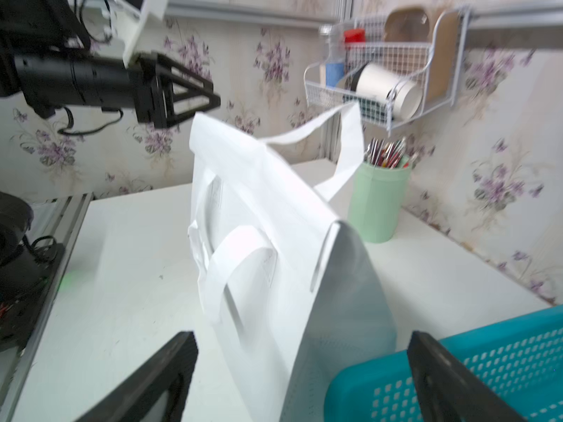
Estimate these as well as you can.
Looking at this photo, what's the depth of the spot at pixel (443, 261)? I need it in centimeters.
Roughly 43.3 cm.
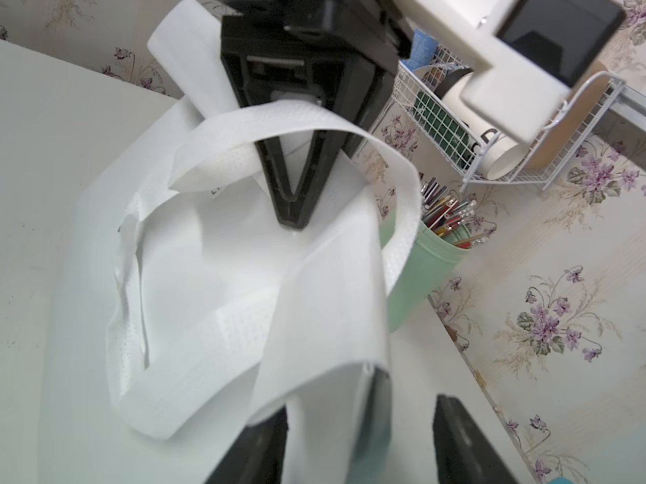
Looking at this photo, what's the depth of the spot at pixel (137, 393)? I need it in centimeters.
Roughly 16.7 cm.
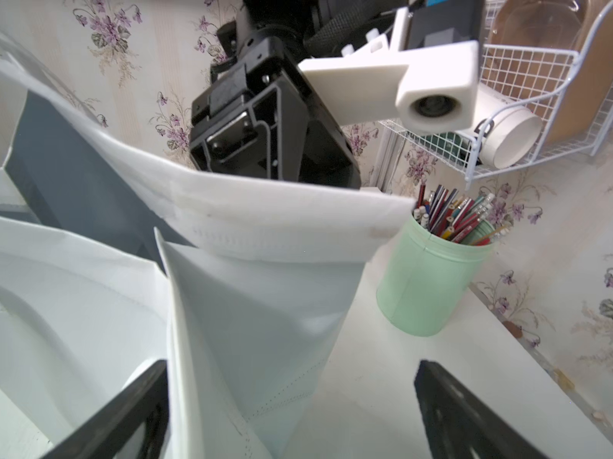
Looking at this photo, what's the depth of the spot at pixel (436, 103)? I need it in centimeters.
Roughly 12.6 cm.
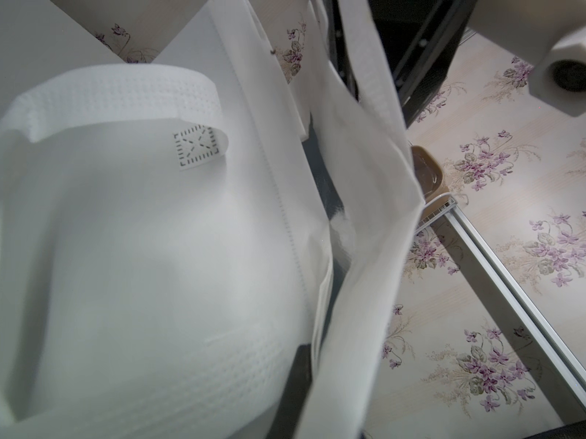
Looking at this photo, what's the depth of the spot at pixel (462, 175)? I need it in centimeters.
Roughly 53.1 cm.
